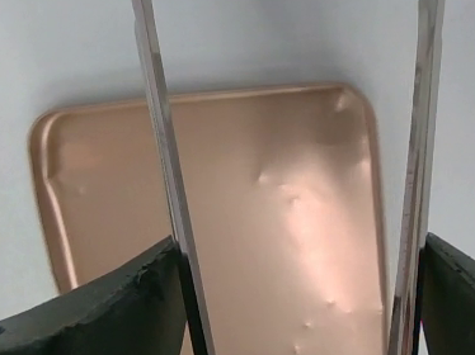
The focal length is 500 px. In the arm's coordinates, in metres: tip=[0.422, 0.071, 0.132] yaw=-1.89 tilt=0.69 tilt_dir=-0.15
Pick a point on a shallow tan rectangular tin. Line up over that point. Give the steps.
Shallow tan rectangular tin: pixel (282, 170)
Where the gripper would land: (335, 174)
Error right in the image ≈ -0.027 m
Error up in the image ≈ 0.002 m
Image right, in the arm's axes = (cos(yaw), sin(yaw)) = (cos(-1.89), sin(-1.89)) = (-0.314, -0.949)
Image up, in the arm's axes = (-sin(yaw), cos(yaw)) = (0.949, -0.314)
Move = error right × image right + error up × image up = -0.027 × (-0.314, -0.949) + 0.002 × (0.949, -0.314) = (0.010, 0.025) m
Target = tip + move = (0.422, 0.071) + (0.010, 0.025) = (0.432, 0.096) m
Length of the move = √(0.010² + 0.025²) = 0.027 m
Lined up before moving (within 0.02 m)? 0.027 ≥ 0.02, so no
